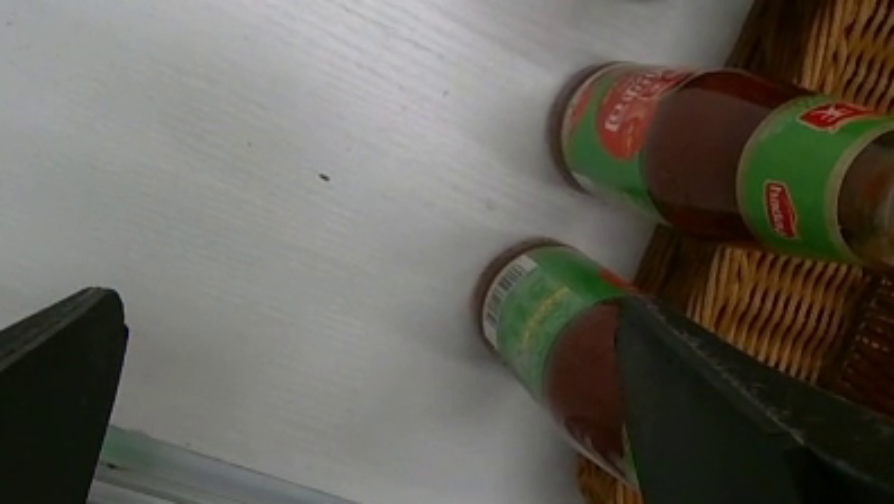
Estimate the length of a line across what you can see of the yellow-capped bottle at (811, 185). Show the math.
Real size ≈ 3.8 cm
Endpoints: (795, 253), (832, 99)
Apparent size = √((832 − 795)² + (253 − 99)²) = 158 px
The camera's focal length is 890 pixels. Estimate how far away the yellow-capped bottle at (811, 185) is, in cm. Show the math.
Depth = focal length × real size / apparent size = 890 × 3.8 / 158 = 21.4 cm
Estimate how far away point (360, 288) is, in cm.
34.4
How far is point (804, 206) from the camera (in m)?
0.20
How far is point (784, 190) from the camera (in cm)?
21.0
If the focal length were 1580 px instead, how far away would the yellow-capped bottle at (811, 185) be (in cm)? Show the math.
Depth = focal length × real size / apparent size = 1580 × 3.8 / 158 = 38.0 cm
